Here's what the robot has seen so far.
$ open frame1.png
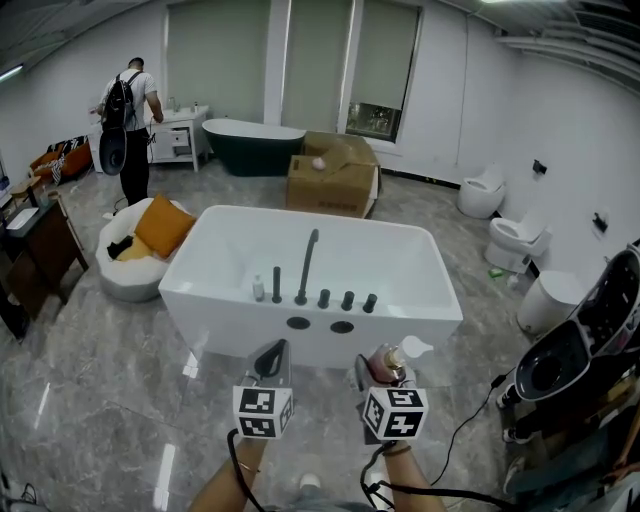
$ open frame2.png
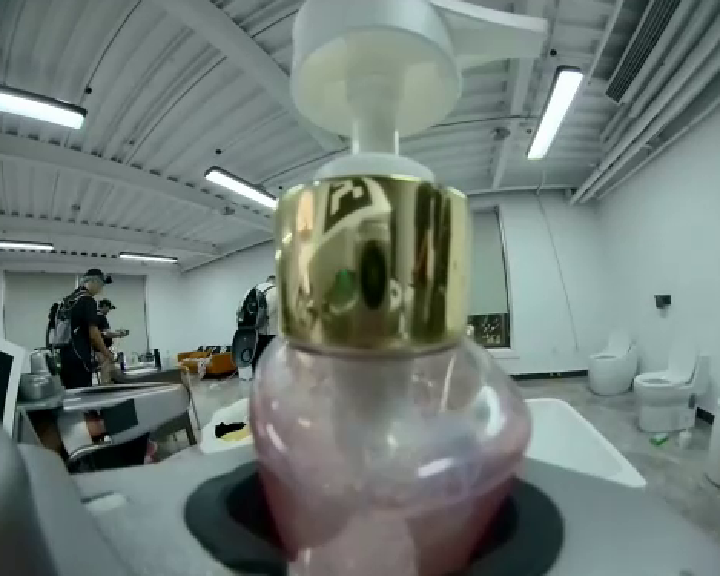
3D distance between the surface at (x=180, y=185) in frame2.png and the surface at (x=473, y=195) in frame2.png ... 4.03 m
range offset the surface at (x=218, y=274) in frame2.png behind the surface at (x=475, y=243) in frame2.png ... 1.88 m
